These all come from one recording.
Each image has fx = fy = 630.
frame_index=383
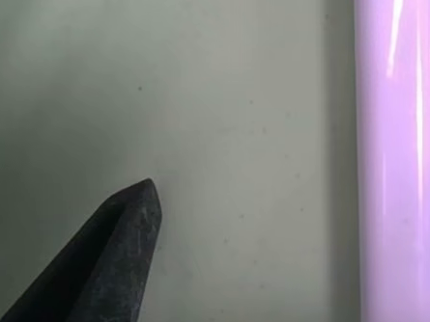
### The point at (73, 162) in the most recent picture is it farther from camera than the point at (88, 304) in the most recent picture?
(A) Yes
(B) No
A

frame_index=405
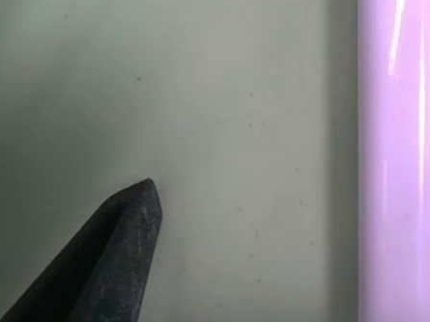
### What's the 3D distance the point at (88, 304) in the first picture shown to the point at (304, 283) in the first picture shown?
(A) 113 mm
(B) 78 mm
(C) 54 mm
C

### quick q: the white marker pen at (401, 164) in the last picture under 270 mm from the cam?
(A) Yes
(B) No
A

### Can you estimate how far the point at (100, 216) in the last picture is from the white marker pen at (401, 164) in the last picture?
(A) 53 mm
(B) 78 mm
A

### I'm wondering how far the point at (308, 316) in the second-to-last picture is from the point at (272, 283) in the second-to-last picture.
11 mm

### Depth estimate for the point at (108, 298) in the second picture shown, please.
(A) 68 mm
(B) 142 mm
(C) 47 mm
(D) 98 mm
D

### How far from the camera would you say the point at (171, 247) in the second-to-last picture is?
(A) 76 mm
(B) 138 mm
B

